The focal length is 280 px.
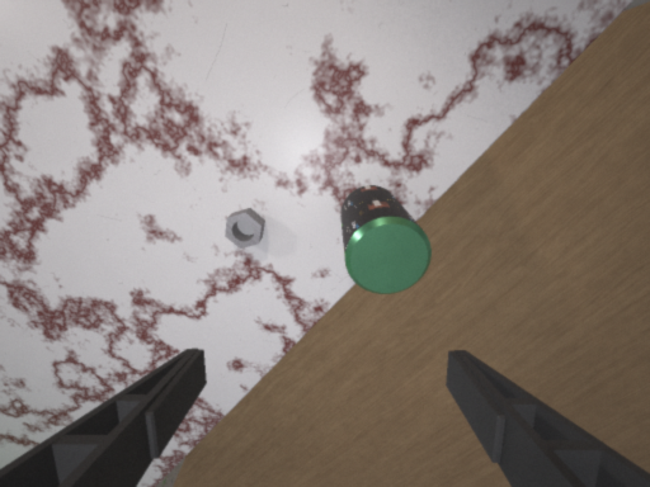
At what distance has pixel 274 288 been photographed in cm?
36.9

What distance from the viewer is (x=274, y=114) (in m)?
0.289

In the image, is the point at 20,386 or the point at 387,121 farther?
the point at 20,386

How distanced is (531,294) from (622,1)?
4.991 ft

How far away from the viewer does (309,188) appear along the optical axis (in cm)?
31.7

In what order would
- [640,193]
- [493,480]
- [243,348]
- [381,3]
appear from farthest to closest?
1. [493,480]
2. [640,193]
3. [243,348]
4. [381,3]

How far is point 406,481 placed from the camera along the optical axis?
2096 mm

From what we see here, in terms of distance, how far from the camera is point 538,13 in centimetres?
25.2

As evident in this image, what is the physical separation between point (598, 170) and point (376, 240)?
1.538 metres

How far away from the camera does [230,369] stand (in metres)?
0.426

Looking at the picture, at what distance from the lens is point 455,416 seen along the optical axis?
1.817m

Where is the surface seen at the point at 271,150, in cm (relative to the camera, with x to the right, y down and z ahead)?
(-5.7, -9.9, 30.2)

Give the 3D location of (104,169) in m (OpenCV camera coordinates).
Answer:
(-0.243, -0.082, 0.314)

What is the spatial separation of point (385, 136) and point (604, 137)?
55.85 inches

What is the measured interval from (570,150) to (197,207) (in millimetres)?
1486

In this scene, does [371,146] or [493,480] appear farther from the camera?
[493,480]

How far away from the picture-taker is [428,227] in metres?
1.326

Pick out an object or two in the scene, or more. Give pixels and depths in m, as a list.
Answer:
- can (382, 241): 0.209 m
- nut (241, 236): 0.332 m
